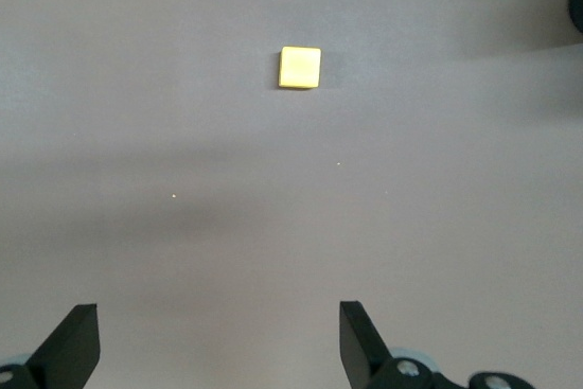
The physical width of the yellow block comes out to 5.0 cm.
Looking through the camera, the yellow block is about 52.7 cm away.
